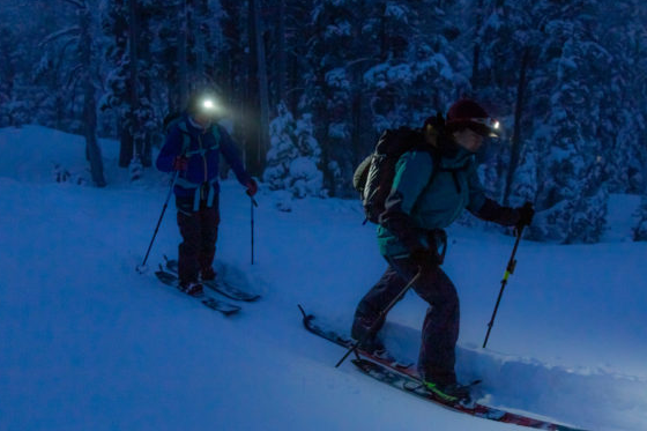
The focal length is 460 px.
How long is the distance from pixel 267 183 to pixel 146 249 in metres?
10.1

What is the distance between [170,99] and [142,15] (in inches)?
216

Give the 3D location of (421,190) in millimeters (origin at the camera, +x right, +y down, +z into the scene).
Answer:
(817, -212, 3777)

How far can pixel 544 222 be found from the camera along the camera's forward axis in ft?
76.8

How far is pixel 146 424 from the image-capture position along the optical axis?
2.82m

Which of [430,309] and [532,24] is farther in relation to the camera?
[532,24]

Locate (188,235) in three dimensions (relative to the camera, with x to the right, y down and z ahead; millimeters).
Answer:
(-1771, 253, 6328)

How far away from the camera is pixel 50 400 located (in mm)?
2912

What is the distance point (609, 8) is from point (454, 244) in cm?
3420

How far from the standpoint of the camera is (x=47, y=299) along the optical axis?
4.68m

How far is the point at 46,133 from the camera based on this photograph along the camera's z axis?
42584 millimetres

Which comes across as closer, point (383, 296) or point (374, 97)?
point (383, 296)

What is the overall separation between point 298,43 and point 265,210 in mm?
16685

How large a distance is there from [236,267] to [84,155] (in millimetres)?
36351

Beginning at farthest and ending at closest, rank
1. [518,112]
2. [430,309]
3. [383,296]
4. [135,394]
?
[518,112] → [383,296] → [430,309] → [135,394]

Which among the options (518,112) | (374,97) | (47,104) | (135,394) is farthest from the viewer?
(47,104)

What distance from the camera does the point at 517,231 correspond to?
4.51 meters

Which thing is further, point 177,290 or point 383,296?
point 177,290

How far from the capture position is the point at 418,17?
64.9ft

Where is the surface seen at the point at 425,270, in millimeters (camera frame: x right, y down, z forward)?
(872, 468, 3876)

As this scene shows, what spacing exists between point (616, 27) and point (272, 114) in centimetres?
2510

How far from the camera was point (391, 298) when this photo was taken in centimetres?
488

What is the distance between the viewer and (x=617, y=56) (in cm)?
2838
